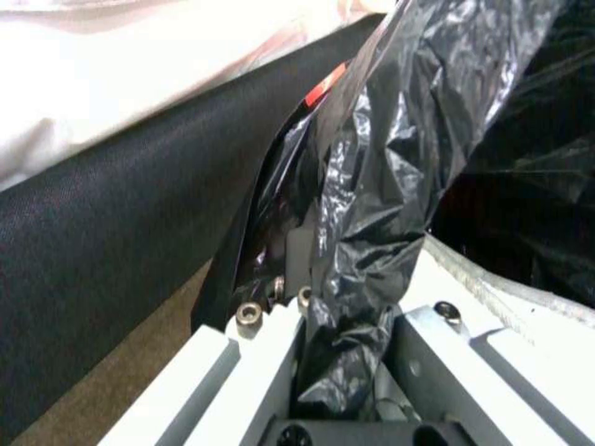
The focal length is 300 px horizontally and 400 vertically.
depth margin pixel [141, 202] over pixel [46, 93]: 9 centimetres
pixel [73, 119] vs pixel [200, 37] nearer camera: Pixel [73, 119]
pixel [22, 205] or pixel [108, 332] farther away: Pixel [108, 332]
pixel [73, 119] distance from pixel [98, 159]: 4 centimetres
